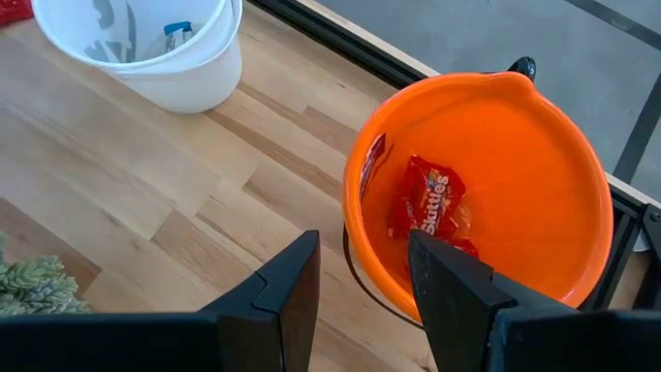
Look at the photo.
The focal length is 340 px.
How far the fingers are from the orange bucket at (473, 120), in millimeters?
184 mm
which one closer to gripper, the white bucket at (104, 31) or the spiky green plant?
the spiky green plant
